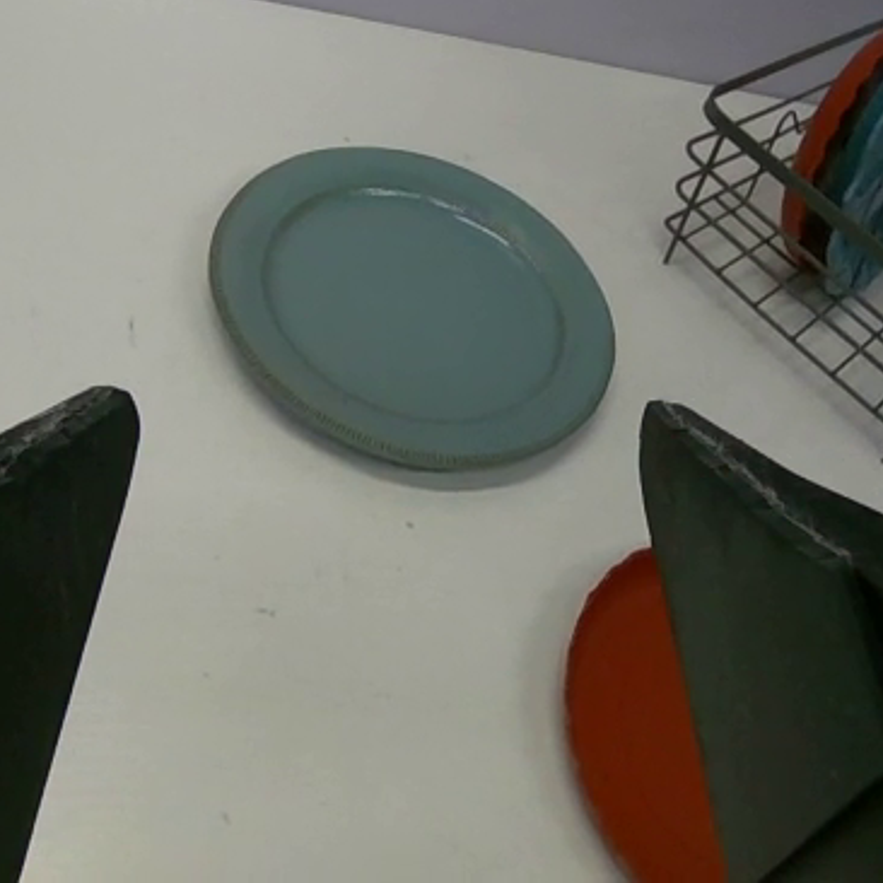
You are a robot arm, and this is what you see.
How far is the red-orange plate at <626, 696> beyond where the jaws currently end, along the gripper axis? (in cm) -> about 4.6 cm
If I'm looking through this camera, how far away is the scalloped teal plate at <396, 297>? (in cm) -> about 50.3 cm
The red-orange plate at <626, 696> is on the left or the right of the end effector? -> right
